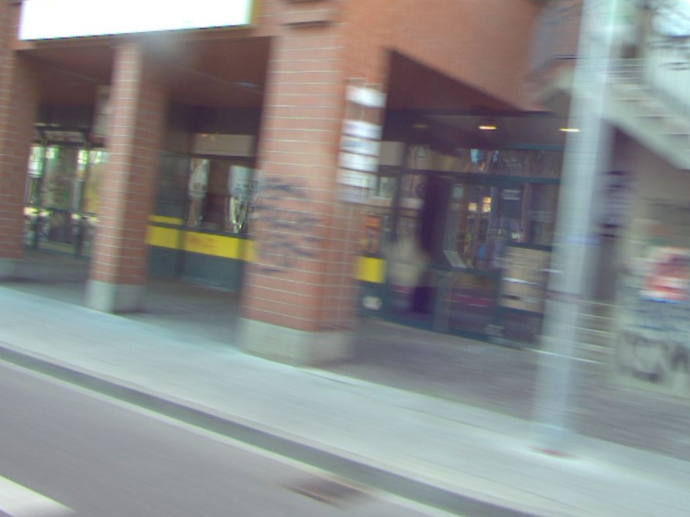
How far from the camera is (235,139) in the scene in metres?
16.0

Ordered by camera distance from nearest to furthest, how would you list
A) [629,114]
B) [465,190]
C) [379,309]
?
[629,114] → [465,190] → [379,309]

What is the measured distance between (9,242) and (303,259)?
7.22 m

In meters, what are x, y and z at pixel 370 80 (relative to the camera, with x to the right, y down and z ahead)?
(0.31, -1.95, 8.82)

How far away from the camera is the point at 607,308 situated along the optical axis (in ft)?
34.1

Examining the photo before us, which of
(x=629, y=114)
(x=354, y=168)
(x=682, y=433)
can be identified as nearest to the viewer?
(x=682, y=433)

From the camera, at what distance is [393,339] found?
1150cm

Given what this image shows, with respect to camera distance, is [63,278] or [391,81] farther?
[63,278]

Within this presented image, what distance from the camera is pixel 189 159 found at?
16.9m

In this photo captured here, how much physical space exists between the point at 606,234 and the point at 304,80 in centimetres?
516

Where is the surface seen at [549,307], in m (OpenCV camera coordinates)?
(2.93, 0.68, 10.67)

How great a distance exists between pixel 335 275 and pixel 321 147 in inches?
53.5

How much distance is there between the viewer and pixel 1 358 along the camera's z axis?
27.4 feet

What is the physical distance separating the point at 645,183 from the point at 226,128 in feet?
32.1

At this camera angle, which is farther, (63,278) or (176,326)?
(63,278)

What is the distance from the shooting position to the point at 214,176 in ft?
56.8

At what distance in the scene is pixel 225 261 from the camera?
1603cm

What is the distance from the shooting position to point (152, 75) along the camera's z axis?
1147 cm

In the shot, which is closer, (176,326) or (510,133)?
(176,326)

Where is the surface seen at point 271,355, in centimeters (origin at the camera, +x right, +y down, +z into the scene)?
(-79, 105, 882)

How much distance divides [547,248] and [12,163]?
28.9ft

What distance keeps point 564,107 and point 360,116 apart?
2513 mm

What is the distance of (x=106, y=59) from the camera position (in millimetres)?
12818
